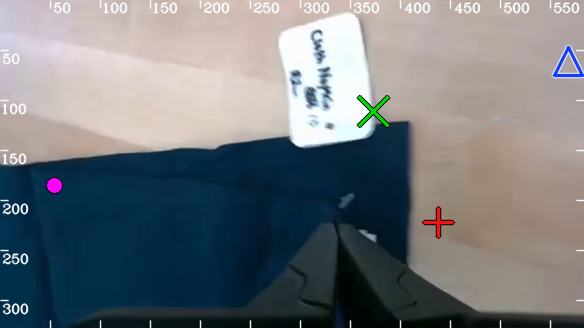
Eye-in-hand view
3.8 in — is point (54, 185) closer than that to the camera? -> no
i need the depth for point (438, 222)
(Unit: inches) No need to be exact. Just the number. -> 5
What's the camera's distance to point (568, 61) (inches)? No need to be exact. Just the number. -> 4
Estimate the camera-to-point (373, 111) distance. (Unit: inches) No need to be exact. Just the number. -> 5
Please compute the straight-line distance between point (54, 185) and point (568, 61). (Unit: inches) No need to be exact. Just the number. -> 11
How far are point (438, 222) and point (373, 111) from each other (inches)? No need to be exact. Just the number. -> 2
